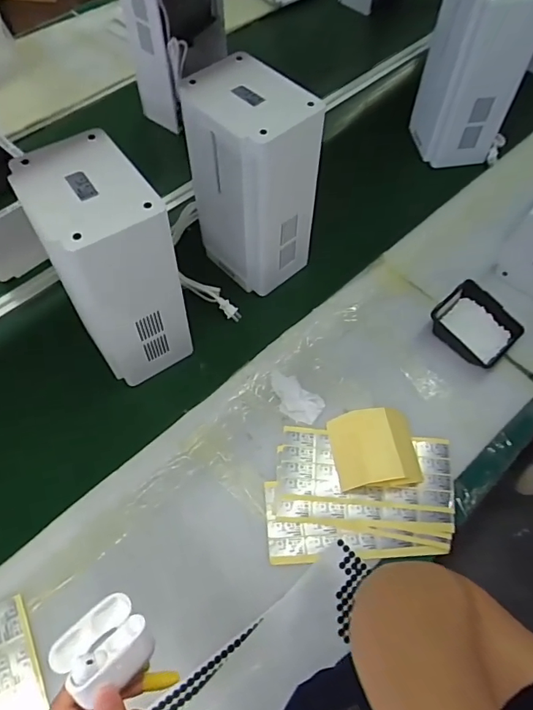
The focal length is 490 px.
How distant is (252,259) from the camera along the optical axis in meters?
0.879

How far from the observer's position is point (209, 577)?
713mm

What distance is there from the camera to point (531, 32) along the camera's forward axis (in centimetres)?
88.3

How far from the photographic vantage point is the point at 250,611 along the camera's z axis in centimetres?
69.5

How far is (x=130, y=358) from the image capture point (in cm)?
80.7

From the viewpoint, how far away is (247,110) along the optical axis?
70.0cm

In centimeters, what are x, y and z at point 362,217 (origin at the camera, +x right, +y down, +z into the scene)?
(19.9, -28.5, 100.8)

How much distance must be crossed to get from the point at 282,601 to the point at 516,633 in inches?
17.43

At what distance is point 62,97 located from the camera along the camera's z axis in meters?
1.245

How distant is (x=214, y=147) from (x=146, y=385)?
41.4cm

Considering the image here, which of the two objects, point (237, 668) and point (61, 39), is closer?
point (237, 668)

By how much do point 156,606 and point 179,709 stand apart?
0.128 meters

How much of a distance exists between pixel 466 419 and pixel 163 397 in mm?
531

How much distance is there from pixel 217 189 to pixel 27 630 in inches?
27.89

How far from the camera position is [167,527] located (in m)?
0.737

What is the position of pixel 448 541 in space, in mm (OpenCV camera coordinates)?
(275, 282, 736)

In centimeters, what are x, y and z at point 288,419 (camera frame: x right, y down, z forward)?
(3.7, 10.8, 82.1)

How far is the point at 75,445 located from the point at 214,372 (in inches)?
11.14

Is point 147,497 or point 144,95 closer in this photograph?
point 147,497

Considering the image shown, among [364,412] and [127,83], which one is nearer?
[364,412]

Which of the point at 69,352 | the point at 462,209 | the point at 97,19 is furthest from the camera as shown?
the point at 97,19

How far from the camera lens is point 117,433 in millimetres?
871

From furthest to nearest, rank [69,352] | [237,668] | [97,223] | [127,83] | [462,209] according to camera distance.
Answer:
[127,83] → [462,209] → [69,352] → [237,668] → [97,223]
